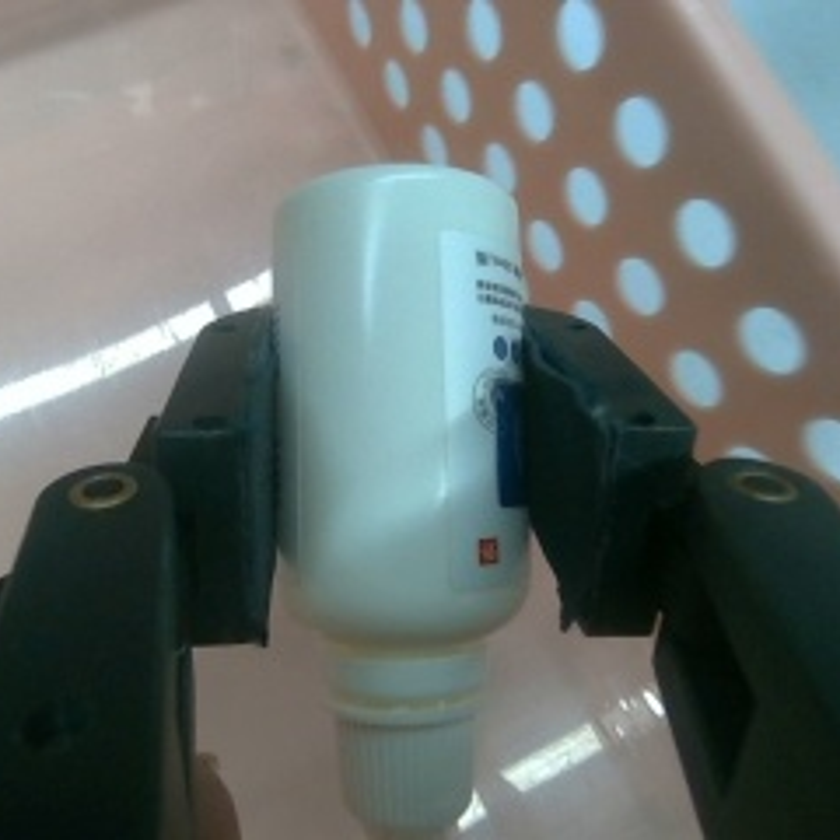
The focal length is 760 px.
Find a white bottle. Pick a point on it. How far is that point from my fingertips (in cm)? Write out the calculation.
Where the fingertips would meet: pixel (387, 387), depth ≈ 10.8 cm
White bottle: pixel (400, 292), depth ≈ 8.9 cm
Forward = object depth - fingertip depth = 8.9 - 10.8 = -1.9 cm
Right of the fingertips ≈ 0.1 cm
Down from the fingertips ≈ -1.0 cm
Total distance = sqrt(forward^2 + right^2 + down^2) = sqrt((-1.9)^2 + 0.1^2 + (-1.0)^2) = 2.1 cm
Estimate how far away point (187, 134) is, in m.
0.161
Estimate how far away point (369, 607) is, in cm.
8.9
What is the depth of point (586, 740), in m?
0.144
